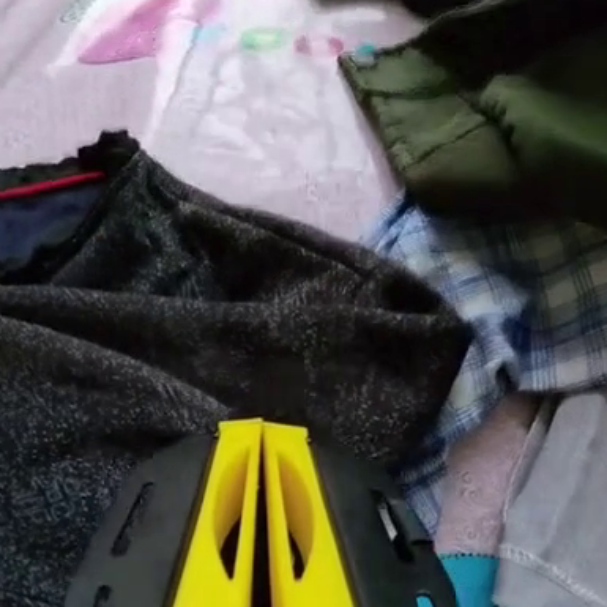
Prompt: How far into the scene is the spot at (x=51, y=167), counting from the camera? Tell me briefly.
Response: In camera coordinates, the spot at (x=51, y=167) has a depth of 272 millimetres.

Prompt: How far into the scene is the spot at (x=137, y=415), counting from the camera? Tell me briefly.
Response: In camera coordinates, the spot at (x=137, y=415) has a depth of 172 millimetres.

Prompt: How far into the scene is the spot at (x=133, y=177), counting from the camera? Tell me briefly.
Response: In camera coordinates, the spot at (x=133, y=177) has a depth of 235 millimetres.

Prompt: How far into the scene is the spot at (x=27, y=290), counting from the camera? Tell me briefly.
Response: In camera coordinates, the spot at (x=27, y=290) has a depth of 206 millimetres.

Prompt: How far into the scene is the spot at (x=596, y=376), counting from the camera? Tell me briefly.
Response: In camera coordinates, the spot at (x=596, y=376) has a depth of 170 millimetres.

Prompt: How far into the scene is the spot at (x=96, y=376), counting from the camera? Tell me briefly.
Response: In camera coordinates, the spot at (x=96, y=376) has a depth of 180 millimetres.

